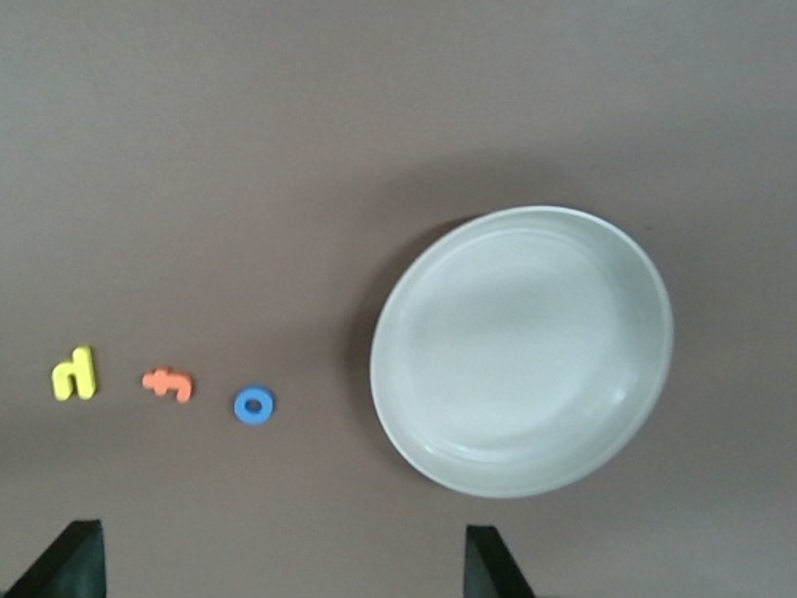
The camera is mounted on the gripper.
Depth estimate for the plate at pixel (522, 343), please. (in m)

Approx. 0.41 meters

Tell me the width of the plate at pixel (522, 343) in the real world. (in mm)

Approx. 196 millimeters

